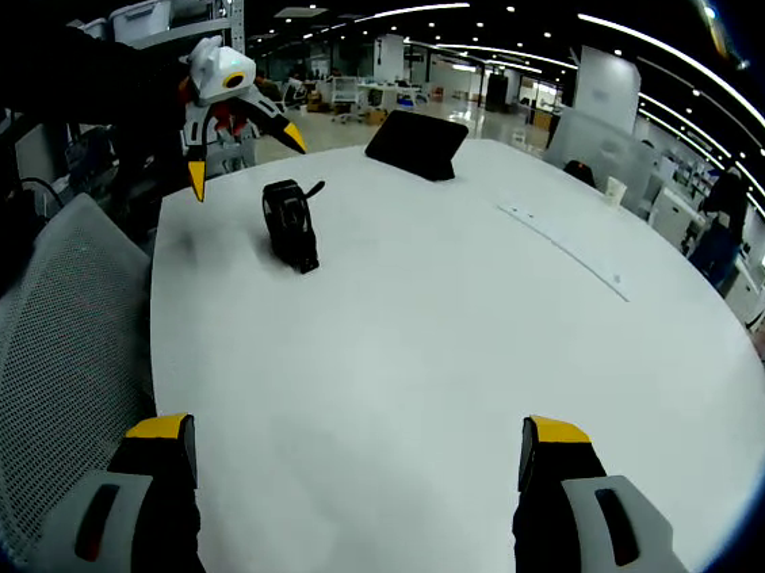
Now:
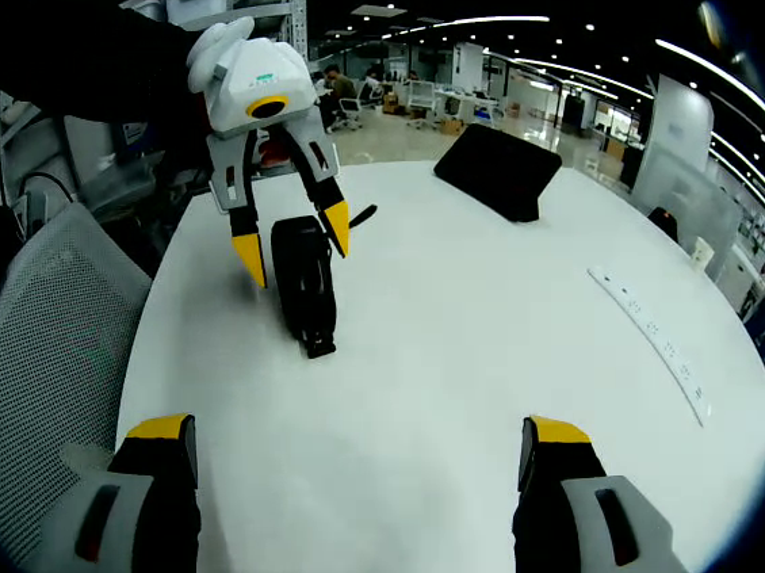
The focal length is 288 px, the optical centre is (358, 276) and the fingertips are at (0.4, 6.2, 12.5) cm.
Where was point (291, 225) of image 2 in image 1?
[276, 185]
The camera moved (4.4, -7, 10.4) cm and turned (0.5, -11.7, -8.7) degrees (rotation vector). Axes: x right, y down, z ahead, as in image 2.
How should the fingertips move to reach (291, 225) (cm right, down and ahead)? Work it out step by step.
Match in image 1: (276, 185)
Lens distortion: small
With the camera's turn undone = (276, 185) rotated by (-0.5, 11.7, 8.7) degrees = (351, 184)
Shift in x = 351 - 291 = 60 px
Pixels from centre = 351 - 358 = -7 px
Depth = (focal length * move right - pixels from centre * move ahead) / shift = (288 * 4.4 - (-7) * 10.4) / 60 = (1267.2 - (-72.8)) / 60 = 1340 / 60 = 22.3 cm
Right of the camera ~ -5.3 cm
Down from the camera ~ -4.1 cm
From the fingertips = (right, down, depth) - fingertips = (-5.3, -4.1, 22.3) - (0.4, 6.2, 12.5) = (-5.7, -10.3, 9.8) cm
Between the fingers? no
